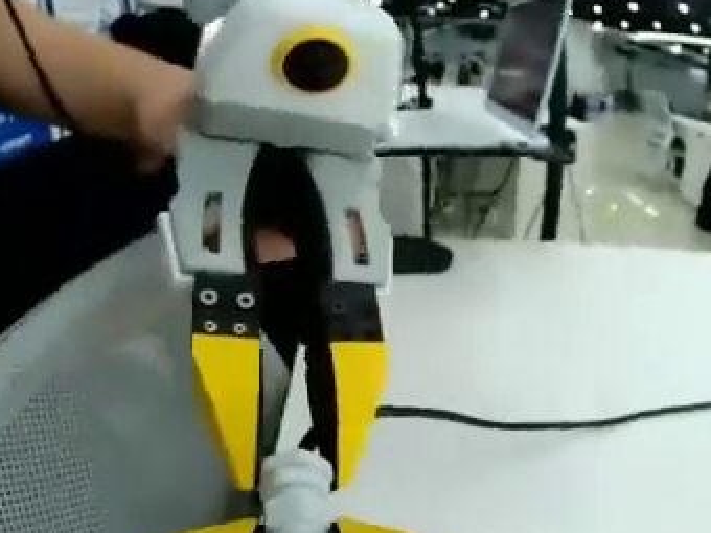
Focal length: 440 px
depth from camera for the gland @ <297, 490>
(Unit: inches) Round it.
4 in

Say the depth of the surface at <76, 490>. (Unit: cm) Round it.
18 cm

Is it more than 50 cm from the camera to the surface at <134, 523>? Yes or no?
No

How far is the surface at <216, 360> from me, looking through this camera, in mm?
124 mm

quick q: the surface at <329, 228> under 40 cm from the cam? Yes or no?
Yes

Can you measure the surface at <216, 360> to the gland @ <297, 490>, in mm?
45 mm

